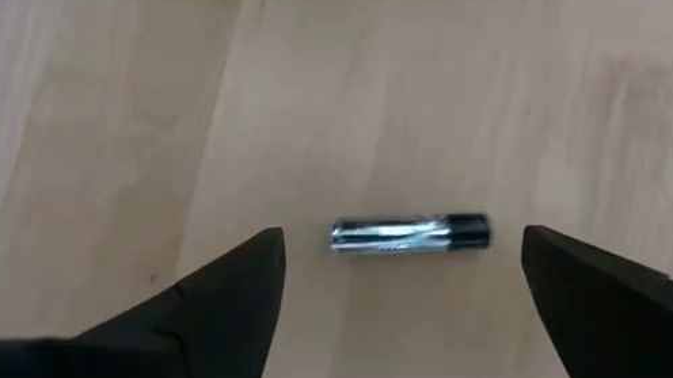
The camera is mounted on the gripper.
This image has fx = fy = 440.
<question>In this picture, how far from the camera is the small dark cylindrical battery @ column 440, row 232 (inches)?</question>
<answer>4.7 inches.</answer>
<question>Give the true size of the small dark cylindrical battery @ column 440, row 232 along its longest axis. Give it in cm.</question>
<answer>4.4 centimeters.</answer>
